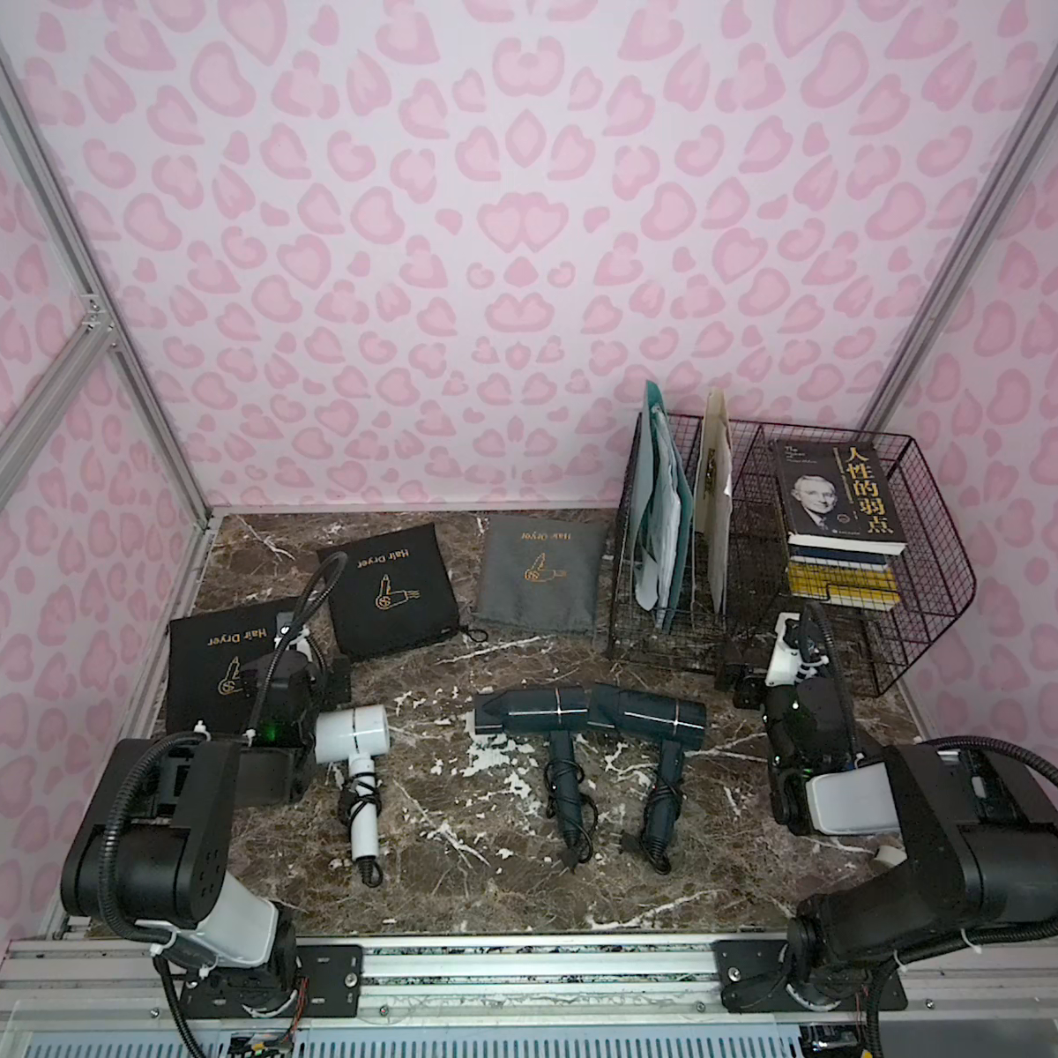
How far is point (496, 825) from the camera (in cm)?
87.0
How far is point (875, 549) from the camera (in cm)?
88.7
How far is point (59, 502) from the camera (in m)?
0.888
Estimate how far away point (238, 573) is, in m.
1.145
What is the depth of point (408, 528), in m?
1.205
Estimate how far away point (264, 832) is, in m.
0.868
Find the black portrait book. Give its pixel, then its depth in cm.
(833, 495), 93.5 cm
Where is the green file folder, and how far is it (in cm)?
(663, 557), 92.1 cm
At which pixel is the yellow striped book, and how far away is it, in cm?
(860, 577), 97.2 cm
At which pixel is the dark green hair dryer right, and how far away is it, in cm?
(678, 720), 89.3 cm
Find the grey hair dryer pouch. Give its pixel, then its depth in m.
(535, 572), 1.135 m
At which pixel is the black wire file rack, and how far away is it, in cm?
(823, 553), 88.8 cm
